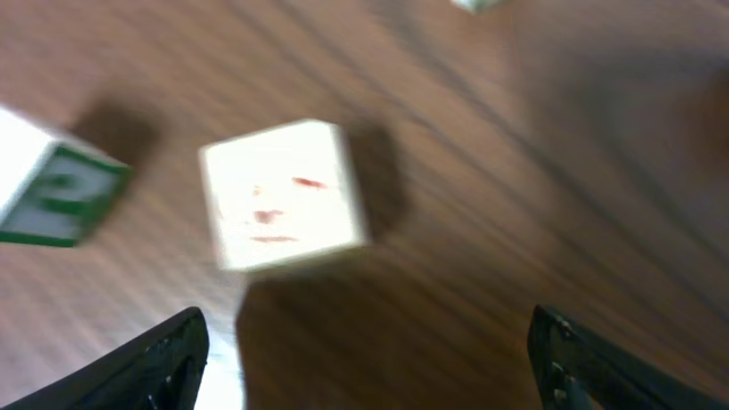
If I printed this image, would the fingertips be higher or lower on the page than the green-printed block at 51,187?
The fingertips are lower in the image.
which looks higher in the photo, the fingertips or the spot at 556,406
The fingertips are higher in the photo.
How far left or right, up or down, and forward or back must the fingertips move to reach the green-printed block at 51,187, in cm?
Move 8.5 centimetres left, 3.3 centimetres up and 2.1 centimetres forward.
